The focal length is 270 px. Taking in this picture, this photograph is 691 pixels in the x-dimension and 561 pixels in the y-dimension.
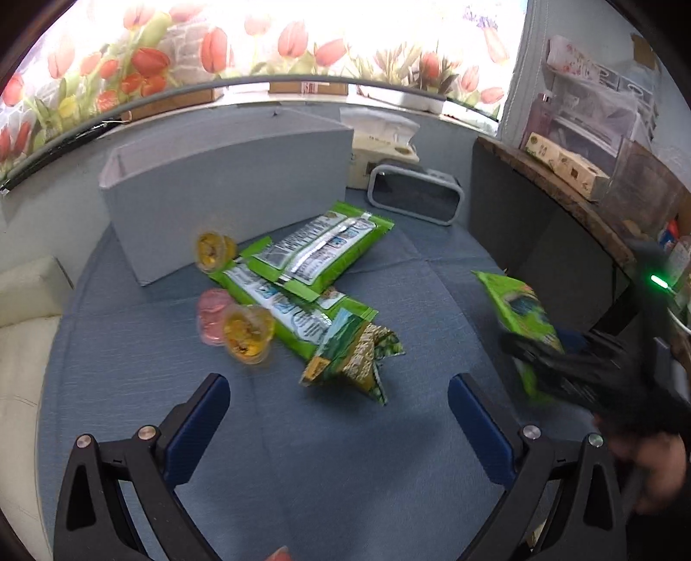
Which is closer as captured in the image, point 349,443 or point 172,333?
point 349,443

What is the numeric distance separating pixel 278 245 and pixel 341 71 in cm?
44.8

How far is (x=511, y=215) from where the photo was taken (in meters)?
0.837

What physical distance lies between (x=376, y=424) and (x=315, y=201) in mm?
268

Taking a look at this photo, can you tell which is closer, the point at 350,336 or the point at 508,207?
the point at 350,336

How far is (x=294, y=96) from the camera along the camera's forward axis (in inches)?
18.69

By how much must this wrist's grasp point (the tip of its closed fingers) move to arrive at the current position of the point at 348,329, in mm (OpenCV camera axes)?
(5, -11, 71)

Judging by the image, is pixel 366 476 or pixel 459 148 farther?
pixel 459 148

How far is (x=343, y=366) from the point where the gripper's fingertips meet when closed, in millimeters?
39

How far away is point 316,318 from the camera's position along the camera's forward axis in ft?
0.696

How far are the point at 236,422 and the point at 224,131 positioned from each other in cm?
41.9

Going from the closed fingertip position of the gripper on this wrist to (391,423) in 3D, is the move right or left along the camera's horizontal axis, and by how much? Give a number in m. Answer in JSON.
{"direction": "right", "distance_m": 0.036}

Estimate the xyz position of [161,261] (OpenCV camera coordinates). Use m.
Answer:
(-0.187, -0.038, 0.228)

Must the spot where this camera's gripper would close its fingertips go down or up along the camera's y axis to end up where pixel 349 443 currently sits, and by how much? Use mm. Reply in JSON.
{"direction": "down", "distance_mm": 64}

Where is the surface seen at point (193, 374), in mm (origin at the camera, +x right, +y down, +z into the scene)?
(-116, 60, 179)

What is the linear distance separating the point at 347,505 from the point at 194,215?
0.277 m

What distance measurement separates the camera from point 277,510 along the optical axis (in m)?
0.125

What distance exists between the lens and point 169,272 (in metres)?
0.243

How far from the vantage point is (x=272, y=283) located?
23.0 centimetres

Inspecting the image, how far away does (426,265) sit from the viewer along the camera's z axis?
30.0cm

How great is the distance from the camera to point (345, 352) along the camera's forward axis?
0.180 meters

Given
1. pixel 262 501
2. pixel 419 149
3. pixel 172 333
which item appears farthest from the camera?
pixel 419 149

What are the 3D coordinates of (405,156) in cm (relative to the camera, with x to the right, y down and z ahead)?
(10.0, -22.1, 36.2)

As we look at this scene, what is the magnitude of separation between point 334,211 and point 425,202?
14.2 centimetres

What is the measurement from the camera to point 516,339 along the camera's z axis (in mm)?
174

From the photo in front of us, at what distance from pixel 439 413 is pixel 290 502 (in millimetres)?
128

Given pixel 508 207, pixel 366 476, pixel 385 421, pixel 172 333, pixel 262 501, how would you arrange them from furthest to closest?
pixel 508 207, pixel 172 333, pixel 385 421, pixel 366 476, pixel 262 501
